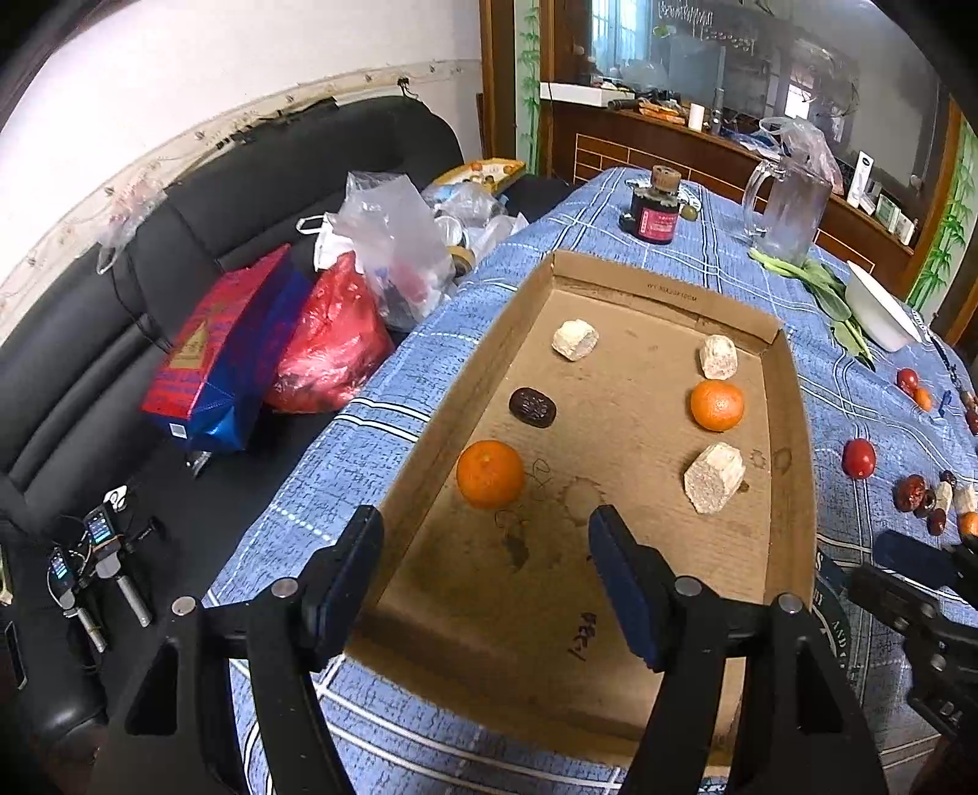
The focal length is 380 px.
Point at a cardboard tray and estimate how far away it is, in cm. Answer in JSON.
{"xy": [483, 611], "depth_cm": 15.6}
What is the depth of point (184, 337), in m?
0.522
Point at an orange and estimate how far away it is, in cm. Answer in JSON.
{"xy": [490, 476], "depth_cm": 17.4}
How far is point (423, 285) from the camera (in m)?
0.689
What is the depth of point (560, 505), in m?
0.187
